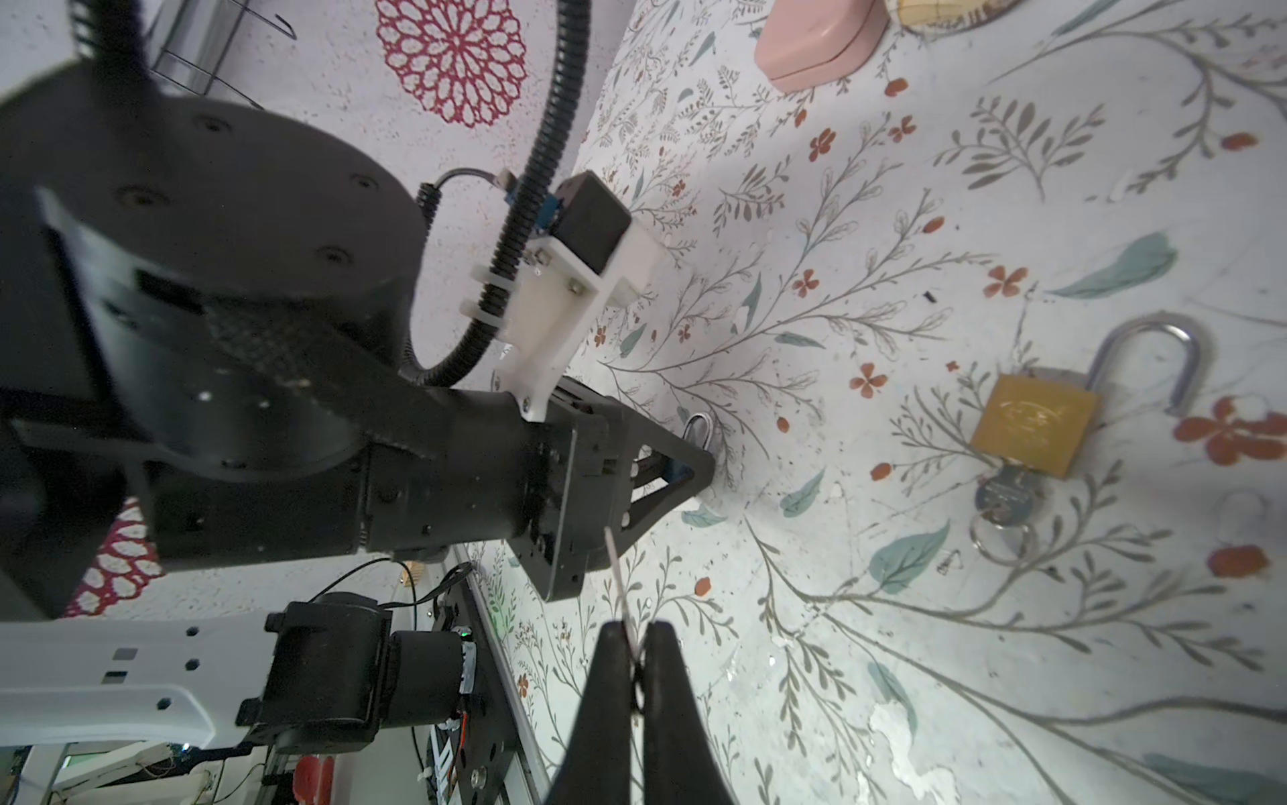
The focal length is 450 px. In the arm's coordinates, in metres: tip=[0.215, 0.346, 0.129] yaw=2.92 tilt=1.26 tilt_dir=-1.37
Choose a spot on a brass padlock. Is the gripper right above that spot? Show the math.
Brass padlock: at (1039, 414)
Going straight down, the gripper lands at: (892, 668)
Error right in the image ≈ 0.068 m
Error up in the image ≈ 0.056 m
Image right, in the arm's axes = (cos(yaw), sin(yaw)) = (cos(2.92), sin(2.92)) = (-0.976, 0.220)
Image up, in the arm's axes = (-sin(yaw), cos(yaw)) = (-0.220, -0.976)
Move = error right · image right + error up · image up = 0.068 · (-0.976, 0.220) + 0.056 · (-0.220, -0.976) = (-0.079, -0.040) m
New position = tip + move = (0.215, 0.346) + (-0.079, -0.040) = (0.136, 0.306) m
Length of the move = √((-0.079)² + (-0.040)²) = 0.089 m
Lined up (within 0.02 m)? 0.089 ≥ 0.02, so no
